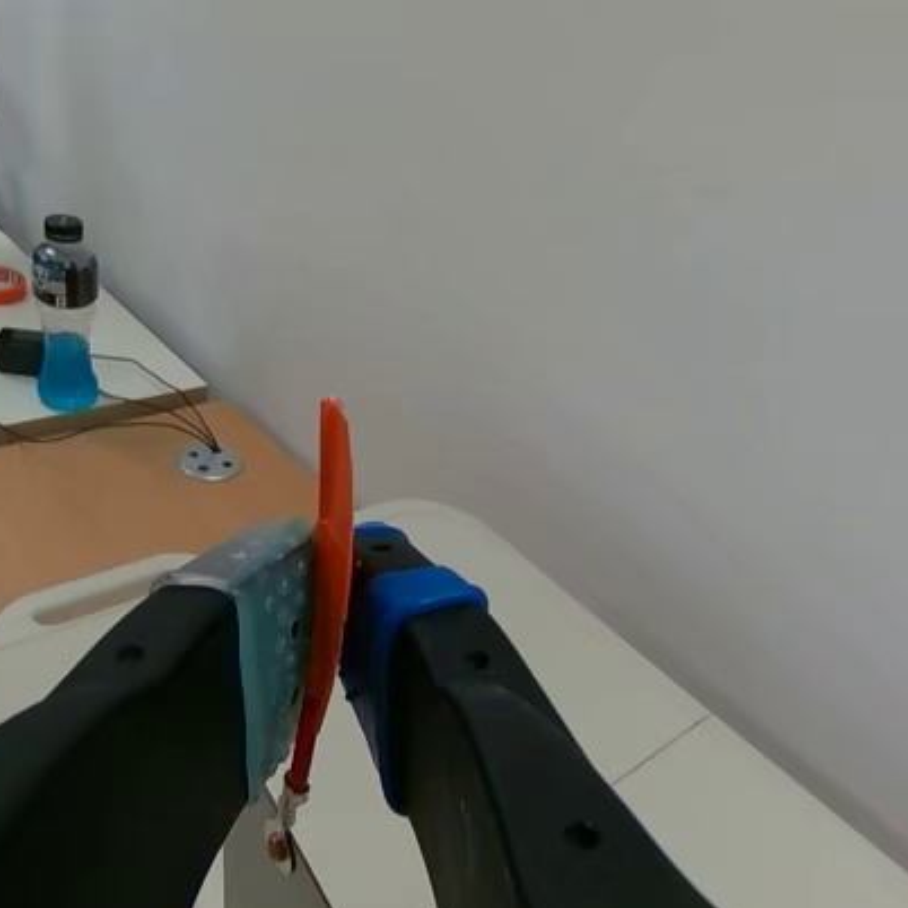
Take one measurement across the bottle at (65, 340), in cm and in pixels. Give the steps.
True size ~ 23.0 cm
Edges: (65, 215), (65, 412)
Size in the image = 412 - 215 = 197 px
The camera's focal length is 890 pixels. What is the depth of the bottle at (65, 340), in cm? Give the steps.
Depth = focal length * true size / size in the image = 890 * 23.0 / 197 = 103.9 cm
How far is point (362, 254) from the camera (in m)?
0.90
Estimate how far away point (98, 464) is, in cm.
100.9
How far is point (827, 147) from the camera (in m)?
0.56
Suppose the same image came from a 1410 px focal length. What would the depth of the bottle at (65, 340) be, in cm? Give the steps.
Depth = focal length * true size / size in the image = 1410 * 23.0 / 197 = 164.6 cm
